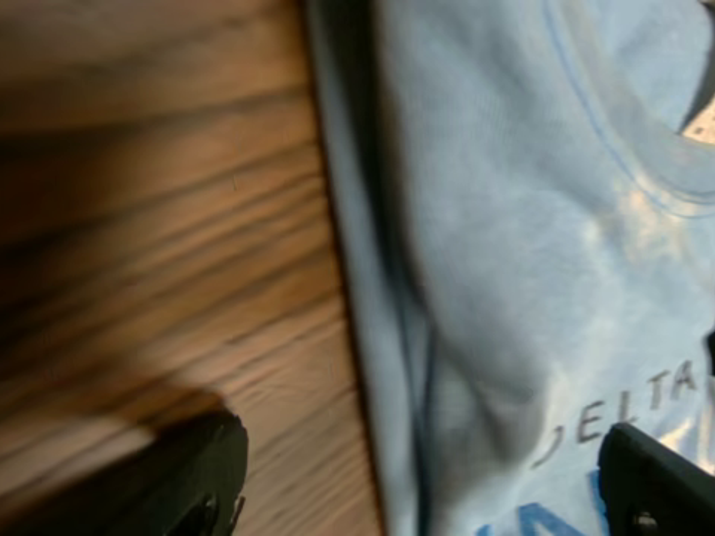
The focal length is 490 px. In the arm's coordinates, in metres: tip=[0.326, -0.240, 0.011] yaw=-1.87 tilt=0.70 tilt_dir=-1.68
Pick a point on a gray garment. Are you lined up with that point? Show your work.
Gray garment: at (547, 222)
Going straight down, the gripper lands at: (355, 387)
Gap right in the picture ≈ 0.035 m
Gap up in the picture ≈ 0.038 m
Picture right, in the arm's axes = (cos(yaw), sin(yaw)) = (cos(-1.87), sin(-1.87)) = (-0.295, -0.956)
Picture up, in the arm's axes = (-sin(yaw), cos(yaw)) = (0.956, -0.295)
Move = gap right · picture right + gap up · picture up = 0.035 · (-0.295, -0.956) + 0.038 · (0.956, -0.295) = (0.026, -0.045) m
Goal = tip + move = (0.326, -0.240) + (0.026, -0.045) = (0.352, -0.285) m
Length of the move = √(0.026² + (-0.045)²) = 0.052 m
Lined up (within 0.02 m)? 0.052 ≥ 0.02, so no
